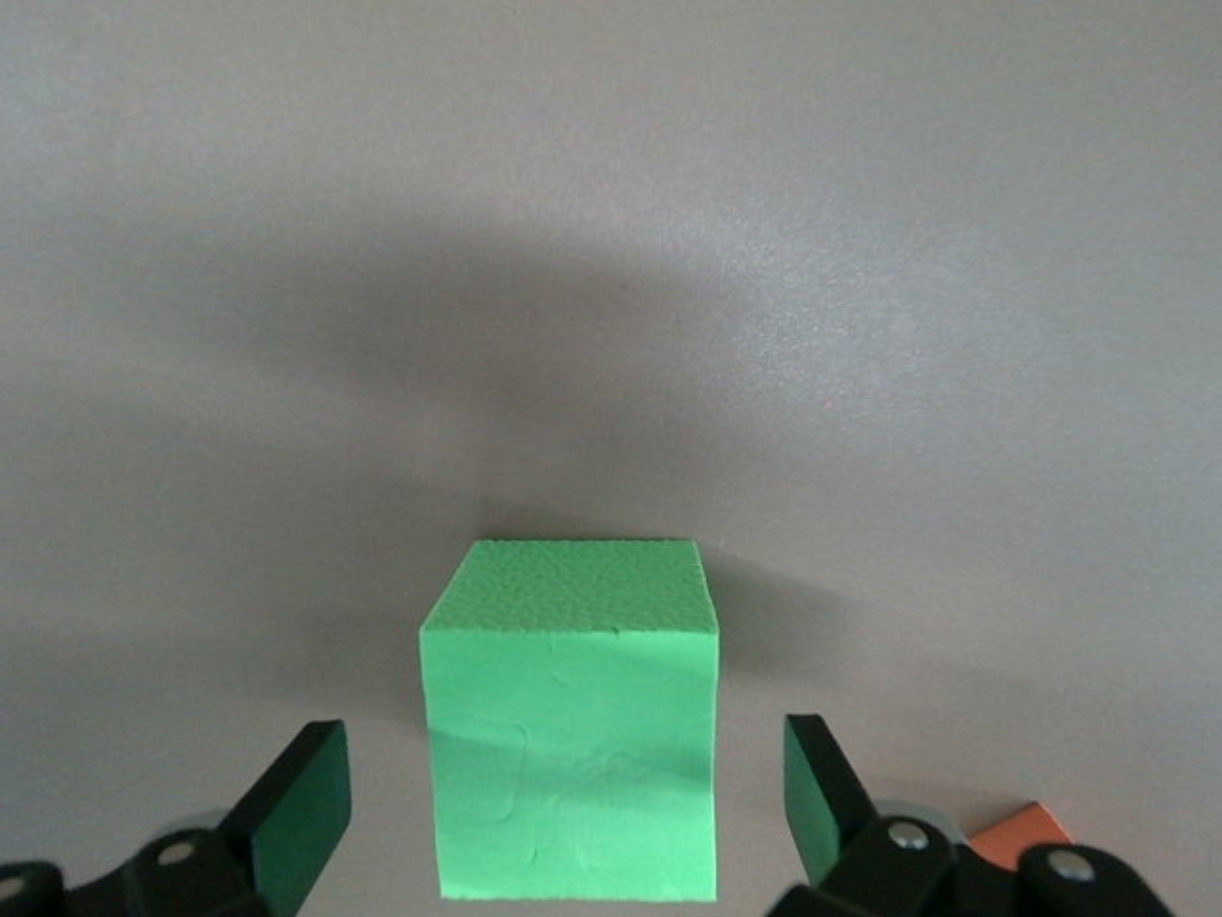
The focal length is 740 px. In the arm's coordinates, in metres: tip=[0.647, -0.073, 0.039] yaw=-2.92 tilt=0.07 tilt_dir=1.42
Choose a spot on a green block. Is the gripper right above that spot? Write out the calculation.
Green block: at (569, 650)
Going straight down, the gripper lands at: (567, 730)
Offset right in the image: about 0.003 m
Offset up in the image: about 0.026 m
Image right, in the arm's axes = (cos(yaw), sin(yaw)) = (cos(-2.92), sin(-2.92)) = (-0.976, -0.220)
Image up, in the arm's axes = (-sin(yaw), cos(yaw)) = (0.220, -0.976)
Move = offset right * image right + offset up * image up = 0.003 * (-0.976, -0.220) + 0.026 * (0.220, -0.976) = (0.003, -0.026) m
New position = tip + move = (0.647, -0.073) + (0.003, -0.026) = (0.650, -0.099) m
Distance to move = sqrt(0.003^2 + (-0.026)^2) = 0.026 m
Lined up (within 0.02 m)? 0.026 >= 0.02, so no
